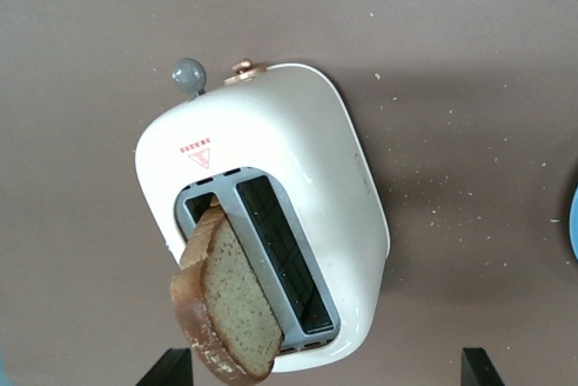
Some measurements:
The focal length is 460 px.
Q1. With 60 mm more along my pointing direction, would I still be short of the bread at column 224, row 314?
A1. yes

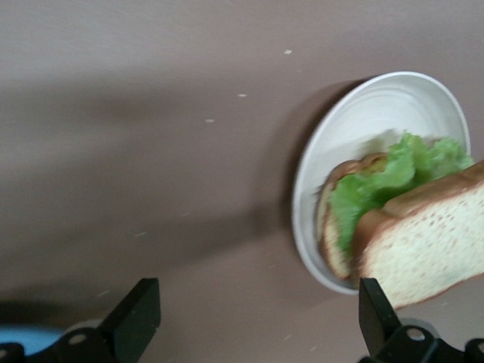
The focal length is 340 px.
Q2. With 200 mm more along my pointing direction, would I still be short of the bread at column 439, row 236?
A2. no

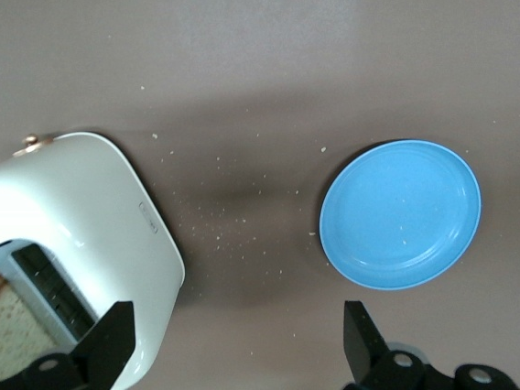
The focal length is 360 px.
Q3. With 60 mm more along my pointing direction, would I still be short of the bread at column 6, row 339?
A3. yes

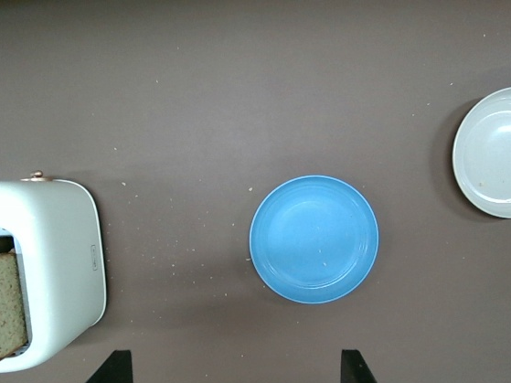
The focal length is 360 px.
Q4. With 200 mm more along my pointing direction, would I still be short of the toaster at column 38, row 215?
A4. yes

